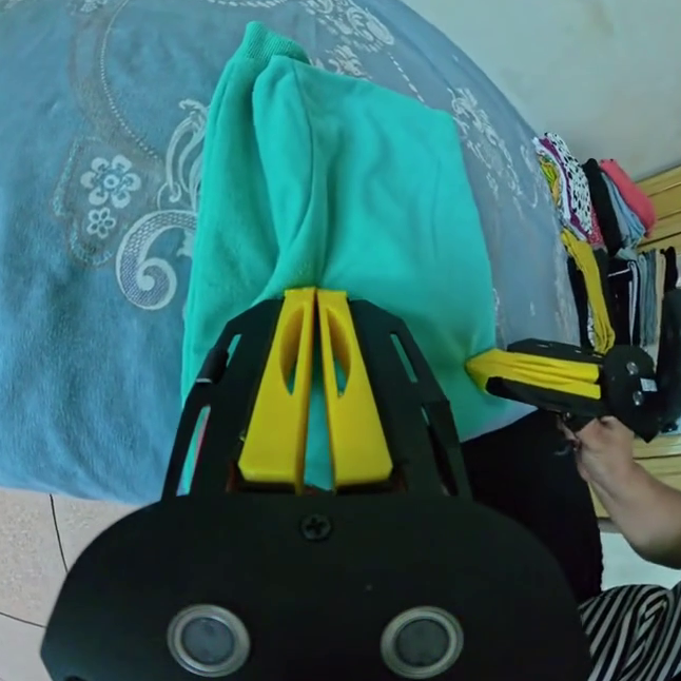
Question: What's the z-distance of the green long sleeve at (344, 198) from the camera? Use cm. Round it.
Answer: 23 centimetres from the camera.

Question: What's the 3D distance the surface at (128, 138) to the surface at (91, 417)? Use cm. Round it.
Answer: 21 centimetres or so.

